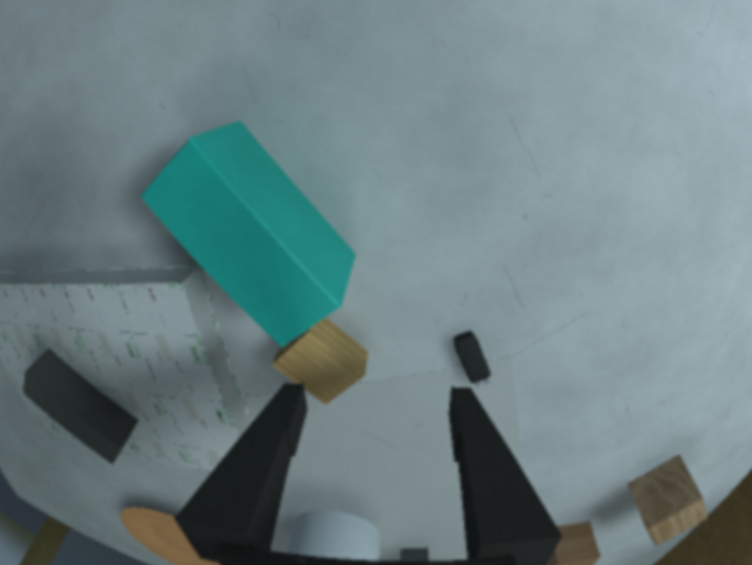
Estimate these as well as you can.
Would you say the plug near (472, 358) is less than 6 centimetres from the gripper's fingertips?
no
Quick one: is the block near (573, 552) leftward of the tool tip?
no
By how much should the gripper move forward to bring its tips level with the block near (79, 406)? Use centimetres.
Approx. 3.0 centimetres.
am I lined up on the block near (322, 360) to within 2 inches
yes
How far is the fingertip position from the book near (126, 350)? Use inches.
Around 6.9 inches to the book near (126, 350).
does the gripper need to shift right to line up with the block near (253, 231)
no
